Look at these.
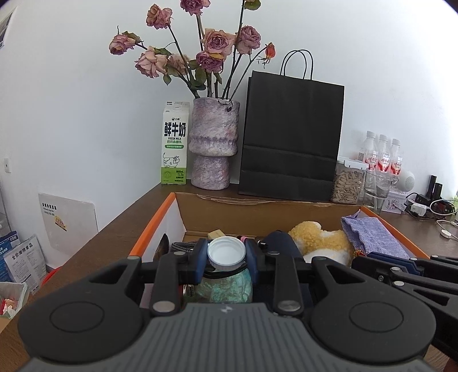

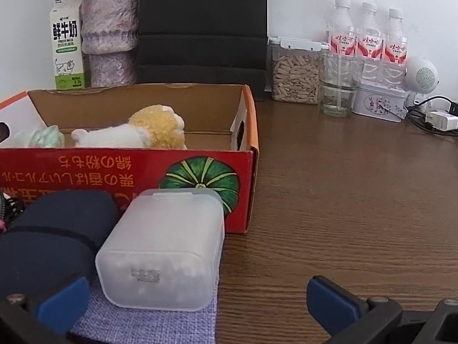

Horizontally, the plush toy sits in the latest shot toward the left.
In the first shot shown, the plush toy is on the right.
